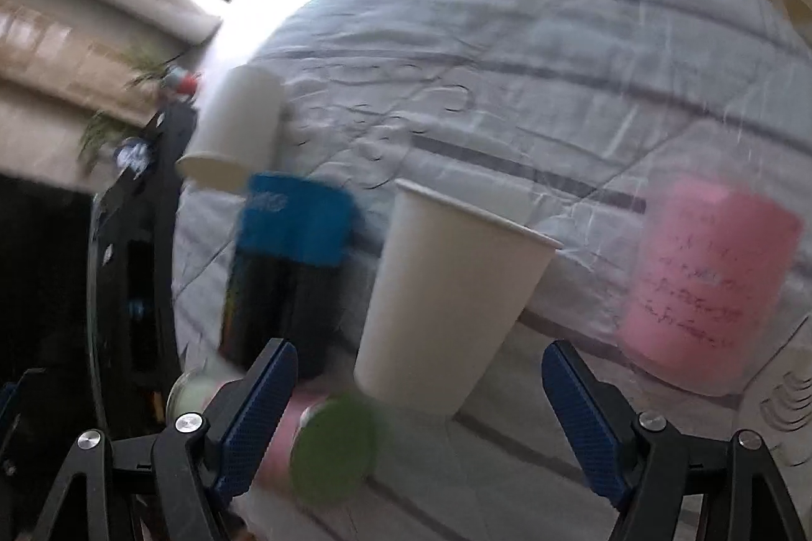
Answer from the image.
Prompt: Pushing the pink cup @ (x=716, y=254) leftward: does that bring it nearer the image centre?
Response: yes

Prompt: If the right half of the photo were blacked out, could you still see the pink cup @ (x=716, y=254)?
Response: no

